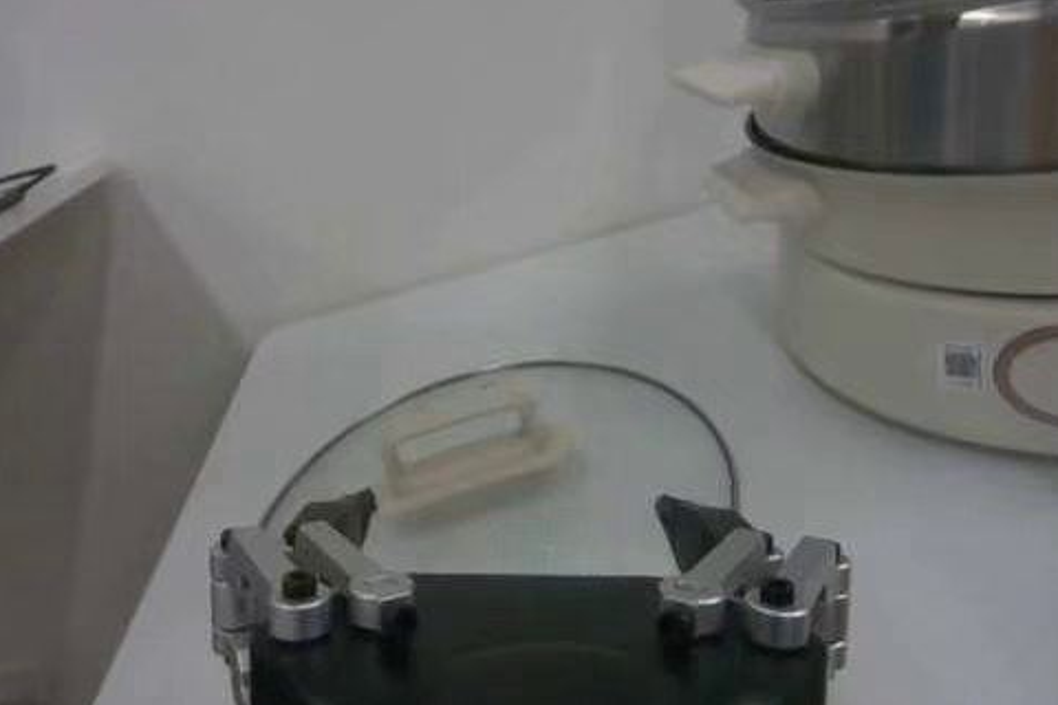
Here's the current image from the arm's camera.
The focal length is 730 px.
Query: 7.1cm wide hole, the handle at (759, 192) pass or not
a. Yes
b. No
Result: a. Yes
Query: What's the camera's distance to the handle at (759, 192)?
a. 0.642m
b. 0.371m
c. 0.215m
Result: b. 0.371m
